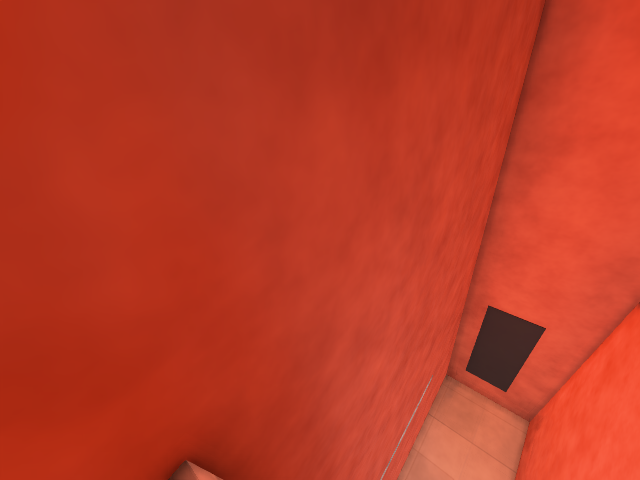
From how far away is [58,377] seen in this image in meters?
0.17

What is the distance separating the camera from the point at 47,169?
0.14 meters

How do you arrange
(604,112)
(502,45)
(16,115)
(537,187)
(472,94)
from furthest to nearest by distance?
(537,187) > (604,112) > (502,45) > (472,94) > (16,115)

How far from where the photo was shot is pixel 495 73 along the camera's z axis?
28.07 inches

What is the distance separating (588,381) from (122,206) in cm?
207.5

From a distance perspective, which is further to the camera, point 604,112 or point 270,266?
point 604,112

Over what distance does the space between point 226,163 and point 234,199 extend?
1.18 inches

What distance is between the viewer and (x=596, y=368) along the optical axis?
4.560ft

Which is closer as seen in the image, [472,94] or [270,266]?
[270,266]

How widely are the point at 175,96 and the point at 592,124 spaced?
1.37 metres

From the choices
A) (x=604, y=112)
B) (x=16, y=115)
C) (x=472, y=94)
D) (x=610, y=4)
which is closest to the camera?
(x=16, y=115)

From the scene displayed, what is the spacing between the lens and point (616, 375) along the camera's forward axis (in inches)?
45.98

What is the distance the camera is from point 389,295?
0.62 meters

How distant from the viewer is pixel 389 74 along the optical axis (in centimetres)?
34.9

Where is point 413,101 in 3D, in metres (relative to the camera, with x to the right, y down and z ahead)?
(0.140, -0.207, 0.420)

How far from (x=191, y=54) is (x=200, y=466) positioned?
0.39 m

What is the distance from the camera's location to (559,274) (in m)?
1.38

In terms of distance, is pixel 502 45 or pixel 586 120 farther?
pixel 586 120

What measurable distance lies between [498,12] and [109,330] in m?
0.84

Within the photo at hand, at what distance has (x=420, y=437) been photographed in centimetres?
226.1

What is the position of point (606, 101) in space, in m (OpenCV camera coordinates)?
(0.956, -0.462, 0.935)

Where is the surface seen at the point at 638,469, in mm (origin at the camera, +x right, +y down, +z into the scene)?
(933, 672, 821)

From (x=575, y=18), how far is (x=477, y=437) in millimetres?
2639
